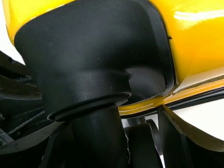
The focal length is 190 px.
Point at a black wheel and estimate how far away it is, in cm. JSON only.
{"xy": [141, 155], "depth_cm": 10.7}
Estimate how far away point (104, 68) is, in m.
0.086
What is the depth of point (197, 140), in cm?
7.8
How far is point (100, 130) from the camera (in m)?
0.092
